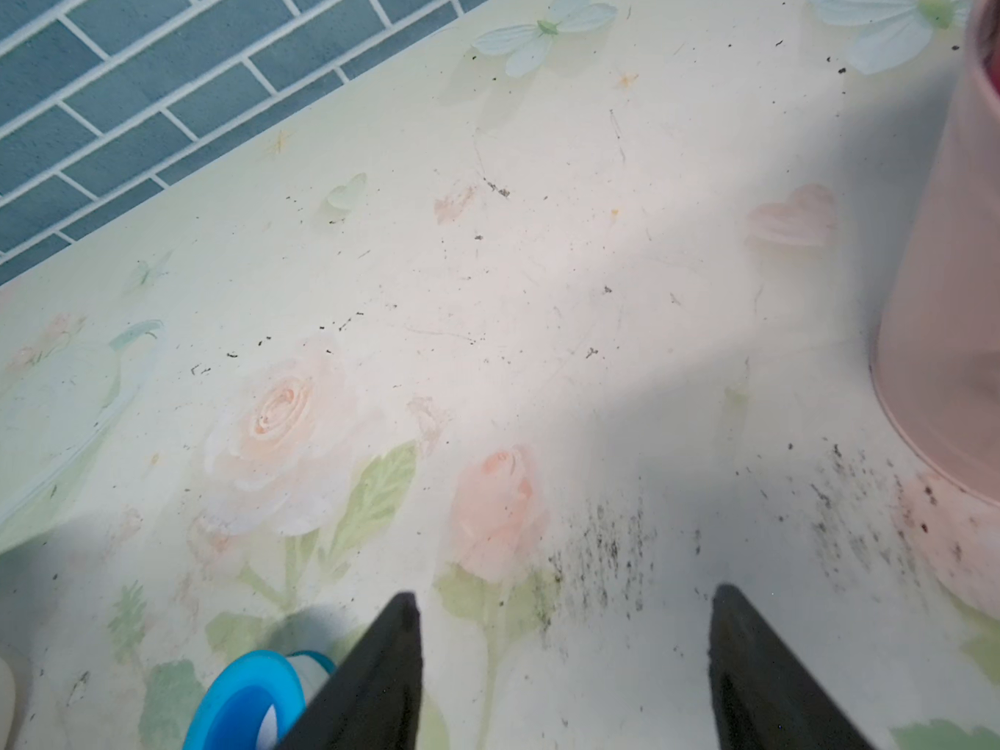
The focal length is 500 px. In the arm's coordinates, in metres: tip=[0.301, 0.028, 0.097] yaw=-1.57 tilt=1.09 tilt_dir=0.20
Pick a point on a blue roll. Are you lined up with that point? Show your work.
Blue roll: pixel (252, 700)
Spot straight below the gripper: (652, 640)
Error right in the image: about -0.149 m
Error up in the image: about -0.018 m
Image right, in the arm's axes = (cos(yaw), sin(yaw)) = (cos(-1.57), sin(-1.57)) = (0.001, -1.000)
Image up, in the arm's axes = (-sin(yaw), cos(yaw)) = (1.000, 0.001)
Move = error right * image right + error up * image up = -0.149 * (0.001, -1.000) + (-0.018) * (1.000, 0.001) = (-0.018, 0.149) m
Target = tip + move = (0.301, 0.028) + (-0.018, 0.149) = (0.283, 0.177) m
Length of the move = sqrt((-0.018)^2 + 0.149^2) = 0.150 m
Lined up (within 0.02 m)? 0.150 >= 0.02, so no
